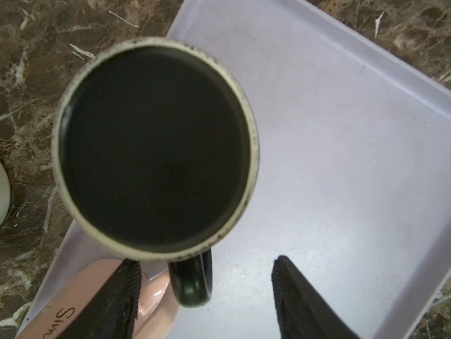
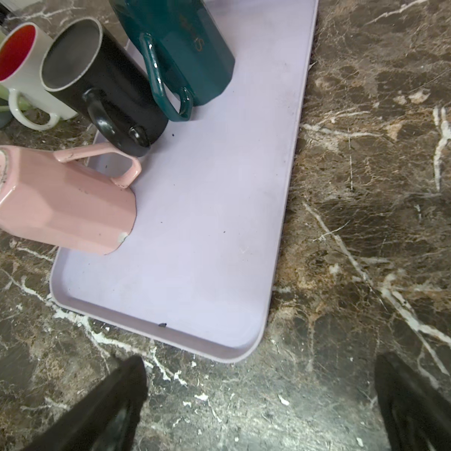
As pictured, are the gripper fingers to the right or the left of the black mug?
Right

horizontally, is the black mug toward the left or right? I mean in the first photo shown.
Left

